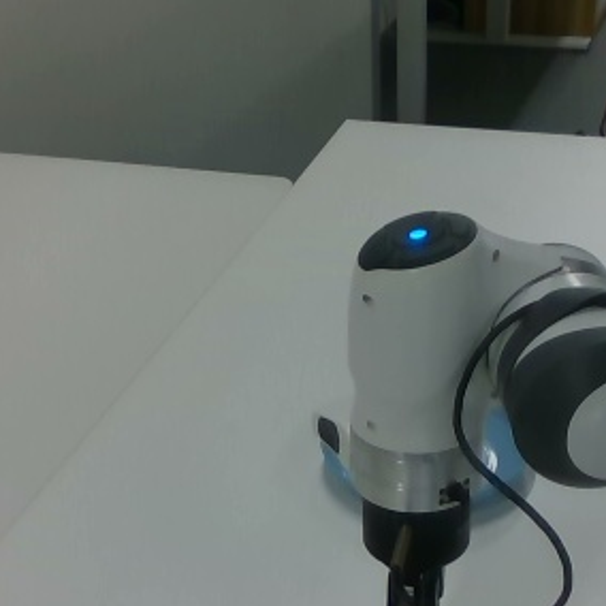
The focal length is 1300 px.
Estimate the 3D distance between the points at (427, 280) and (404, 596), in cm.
23.8
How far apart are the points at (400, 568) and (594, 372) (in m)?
0.223
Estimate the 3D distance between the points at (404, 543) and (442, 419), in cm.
10.0
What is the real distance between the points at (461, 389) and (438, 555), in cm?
13.0
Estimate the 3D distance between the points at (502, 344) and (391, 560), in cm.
17.5
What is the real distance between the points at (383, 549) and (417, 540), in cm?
2.7
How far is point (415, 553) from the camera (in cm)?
85.4
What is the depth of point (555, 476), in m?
0.735
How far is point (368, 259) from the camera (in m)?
0.755
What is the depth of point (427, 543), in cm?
84.9
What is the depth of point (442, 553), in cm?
85.7
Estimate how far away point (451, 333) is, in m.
0.754
